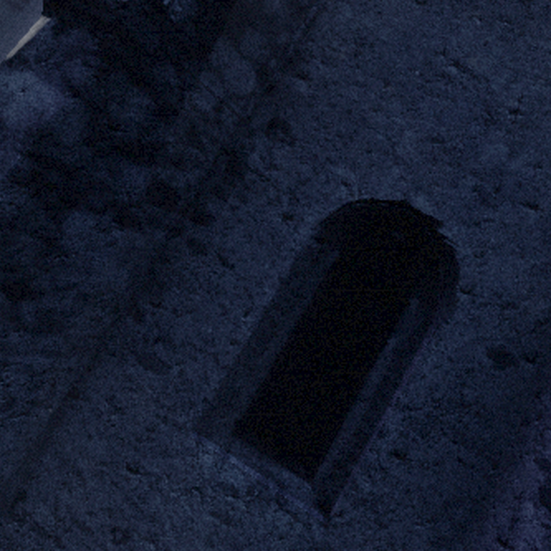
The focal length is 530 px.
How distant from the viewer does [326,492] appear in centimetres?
347

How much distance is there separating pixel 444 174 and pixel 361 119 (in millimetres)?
670

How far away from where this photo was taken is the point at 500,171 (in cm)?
330

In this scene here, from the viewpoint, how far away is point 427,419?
3305 mm

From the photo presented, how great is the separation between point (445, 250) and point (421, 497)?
1.50 metres

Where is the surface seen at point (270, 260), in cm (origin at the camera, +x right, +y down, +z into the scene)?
(-2, -11, 348)

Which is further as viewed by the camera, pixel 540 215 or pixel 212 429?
pixel 212 429

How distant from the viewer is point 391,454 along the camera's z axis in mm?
3329

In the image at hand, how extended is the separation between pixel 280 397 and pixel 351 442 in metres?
0.53

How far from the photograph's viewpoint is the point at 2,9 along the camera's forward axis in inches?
307

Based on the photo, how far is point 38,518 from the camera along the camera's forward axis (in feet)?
11.8

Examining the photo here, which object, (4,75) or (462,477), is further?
(462,477)

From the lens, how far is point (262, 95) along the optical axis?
3542mm

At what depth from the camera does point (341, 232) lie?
3544 millimetres

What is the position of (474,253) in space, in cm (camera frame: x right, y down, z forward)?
(129, -14, 330)

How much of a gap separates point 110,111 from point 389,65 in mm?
1866

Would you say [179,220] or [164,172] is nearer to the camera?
[164,172]

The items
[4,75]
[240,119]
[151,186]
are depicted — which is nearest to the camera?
[4,75]

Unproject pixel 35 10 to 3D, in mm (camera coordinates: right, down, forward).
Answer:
(-3270, -3681, 7433)

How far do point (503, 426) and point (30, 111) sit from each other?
3127 millimetres

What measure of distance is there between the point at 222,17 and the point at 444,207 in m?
1.79

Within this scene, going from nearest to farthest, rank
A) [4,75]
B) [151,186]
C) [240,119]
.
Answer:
[4,75], [151,186], [240,119]

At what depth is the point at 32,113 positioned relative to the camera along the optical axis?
258cm
